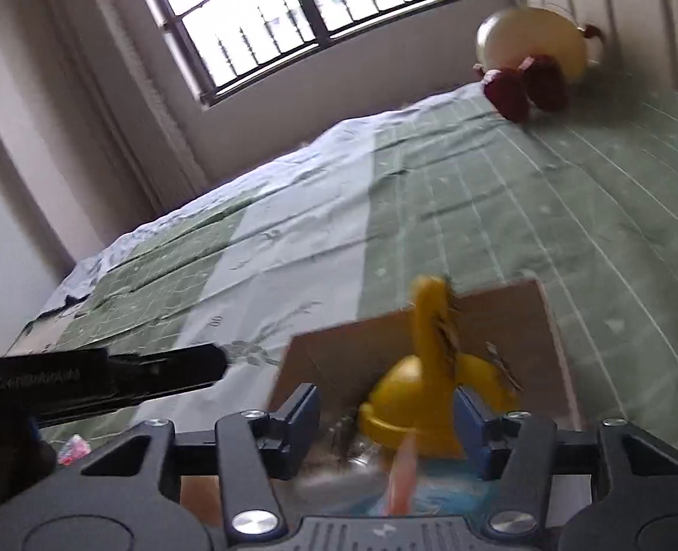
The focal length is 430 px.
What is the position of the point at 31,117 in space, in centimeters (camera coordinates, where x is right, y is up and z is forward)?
(-151.0, 76.4, 163.0)

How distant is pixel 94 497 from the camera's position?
0.181ft

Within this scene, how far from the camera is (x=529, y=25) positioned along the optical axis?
64.7cm

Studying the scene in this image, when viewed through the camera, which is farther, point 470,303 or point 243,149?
point 243,149

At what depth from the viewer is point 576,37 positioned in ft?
2.073

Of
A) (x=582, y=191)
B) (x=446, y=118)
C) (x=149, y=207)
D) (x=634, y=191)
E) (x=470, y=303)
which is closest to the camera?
(x=470, y=303)

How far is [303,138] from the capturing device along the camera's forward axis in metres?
2.152

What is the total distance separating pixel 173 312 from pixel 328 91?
5.427 feet

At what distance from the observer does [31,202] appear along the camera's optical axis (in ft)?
5.253

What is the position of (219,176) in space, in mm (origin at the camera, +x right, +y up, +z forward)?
(-664, 543, 2315)

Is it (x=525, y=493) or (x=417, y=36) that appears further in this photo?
(x=417, y=36)

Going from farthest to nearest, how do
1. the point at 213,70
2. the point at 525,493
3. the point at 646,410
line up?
the point at 213,70
the point at 646,410
the point at 525,493

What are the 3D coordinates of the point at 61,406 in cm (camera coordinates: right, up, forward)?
(-10.3, -4.6, 13.2)

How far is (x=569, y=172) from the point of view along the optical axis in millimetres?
482

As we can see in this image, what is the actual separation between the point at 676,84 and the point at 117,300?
114.0 cm

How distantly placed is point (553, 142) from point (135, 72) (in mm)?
2135

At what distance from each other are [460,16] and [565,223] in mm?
1774

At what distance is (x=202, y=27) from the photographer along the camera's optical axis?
1.974 meters

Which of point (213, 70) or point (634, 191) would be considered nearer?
point (634, 191)

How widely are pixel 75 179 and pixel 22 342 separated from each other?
1064 mm

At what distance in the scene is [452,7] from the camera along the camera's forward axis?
1.702 meters

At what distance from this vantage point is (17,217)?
5.110 feet

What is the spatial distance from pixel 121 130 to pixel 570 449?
2.532m
